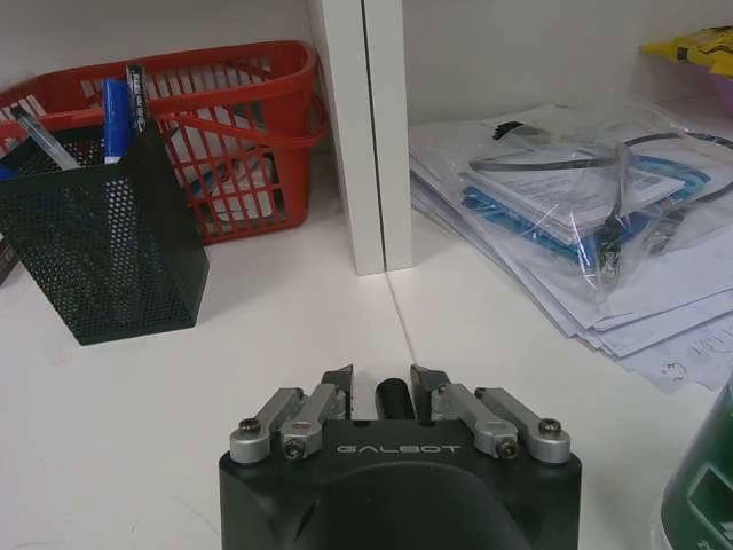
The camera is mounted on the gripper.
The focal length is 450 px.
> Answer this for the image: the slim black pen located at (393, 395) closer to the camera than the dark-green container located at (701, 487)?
no
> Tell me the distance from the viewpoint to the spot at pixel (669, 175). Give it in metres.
0.306 m
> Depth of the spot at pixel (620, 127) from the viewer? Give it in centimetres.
39.3 cm
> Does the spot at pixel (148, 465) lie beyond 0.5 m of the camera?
no
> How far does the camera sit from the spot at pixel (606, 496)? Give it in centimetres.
17.3 cm
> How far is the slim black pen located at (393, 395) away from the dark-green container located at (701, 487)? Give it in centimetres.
11.4 cm
